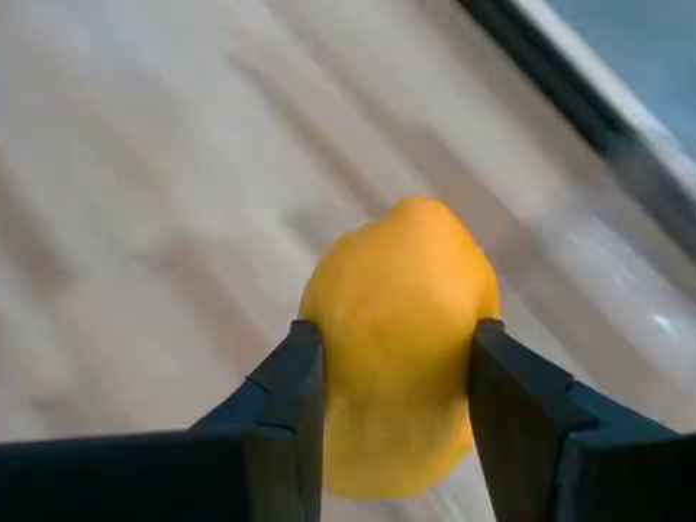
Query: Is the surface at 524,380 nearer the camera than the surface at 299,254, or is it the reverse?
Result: The surface at 524,380
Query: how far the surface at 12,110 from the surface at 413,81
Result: Around 0.283 metres
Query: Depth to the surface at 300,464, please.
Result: Around 0.065 metres
